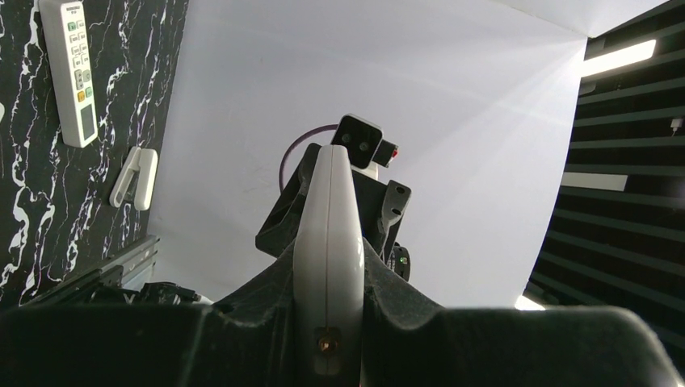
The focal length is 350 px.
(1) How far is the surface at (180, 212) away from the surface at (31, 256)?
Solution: About 43.3 cm apart.
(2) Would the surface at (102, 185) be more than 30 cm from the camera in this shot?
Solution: Yes.
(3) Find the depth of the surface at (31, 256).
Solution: The depth is 37.0 cm.
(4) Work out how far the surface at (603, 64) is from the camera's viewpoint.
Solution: About 215.1 cm from the camera.
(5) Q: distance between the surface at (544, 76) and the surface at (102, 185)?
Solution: Estimated: 97.0 cm.
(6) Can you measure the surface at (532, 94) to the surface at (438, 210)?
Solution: Roughly 37.3 cm in a straight line.
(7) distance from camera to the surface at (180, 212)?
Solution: Roughly 80.1 cm from the viewpoint.
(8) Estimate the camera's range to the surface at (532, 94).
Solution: That's 86.1 cm.
